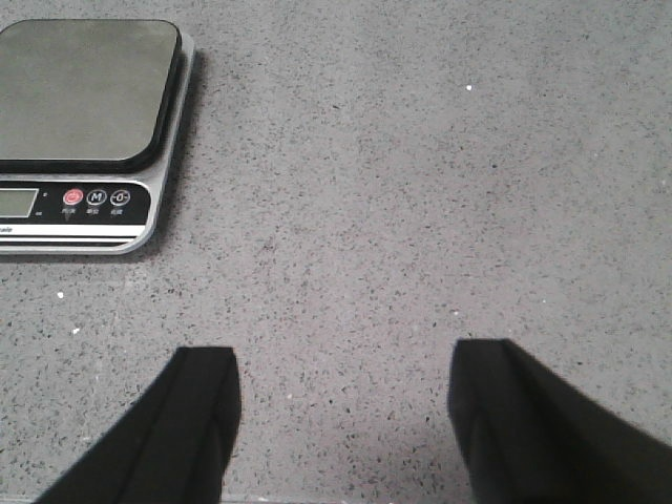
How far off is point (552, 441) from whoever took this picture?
8.0 cm
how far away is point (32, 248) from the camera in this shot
30.7 cm
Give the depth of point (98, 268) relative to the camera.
32.3 cm
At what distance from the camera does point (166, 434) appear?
8.1 cm
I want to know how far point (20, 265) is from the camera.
32.4 cm
